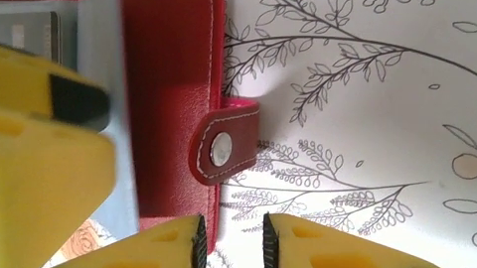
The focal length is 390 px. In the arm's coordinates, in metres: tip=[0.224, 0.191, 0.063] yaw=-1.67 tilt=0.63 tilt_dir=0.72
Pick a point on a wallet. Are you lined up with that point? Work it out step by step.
Wallet: pixel (169, 106)
Where the gripper would land if it went straight down: (300, 179)
Offset right in the picture ≈ -0.050 m
Offset up in the picture ≈ 0.025 m
Picture right, in the arm's axes = (cos(yaw), sin(yaw)) = (cos(-1.67), sin(-1.67)) = (-0.099, -0.995)
Picture up, in the arm's axes = (-sin(yaw), cos(yaw)) = (0.995, -0.099)
Move = offset right × picture right + offset up × picture up = -0.050 × (-0.099, -0.995) + 0.025 × (0.995, -0.099) = (0.030, 0.047) m
Target = tip + move = (0.224, 0.191) + (0.030, 0.047) = (0.254, 0.238) m
Length of the move = √(0.030² + 0.047²) = 0.056 m
Lined up (within 0.02 m)? 0.056 ≥ 0.02, so no
